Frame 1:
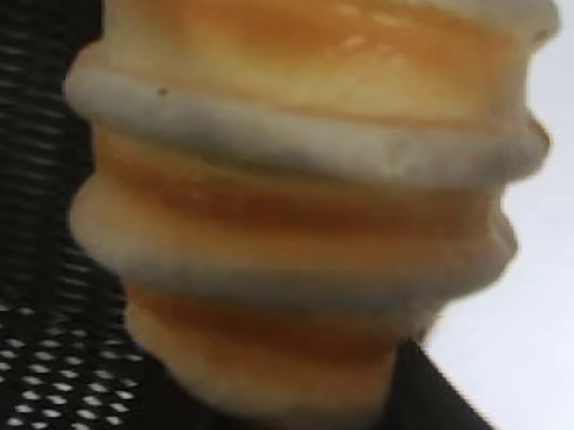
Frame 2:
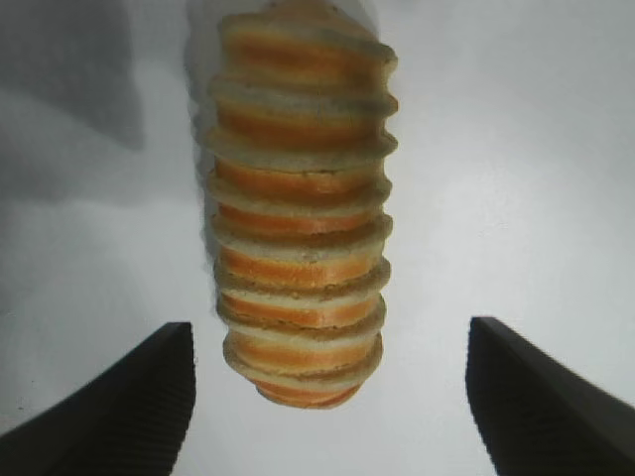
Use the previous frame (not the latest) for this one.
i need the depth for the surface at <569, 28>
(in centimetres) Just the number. 28.5
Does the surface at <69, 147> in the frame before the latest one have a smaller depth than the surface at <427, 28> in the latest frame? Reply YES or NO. NO
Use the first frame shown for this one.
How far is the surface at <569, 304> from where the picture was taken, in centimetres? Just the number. 29.9
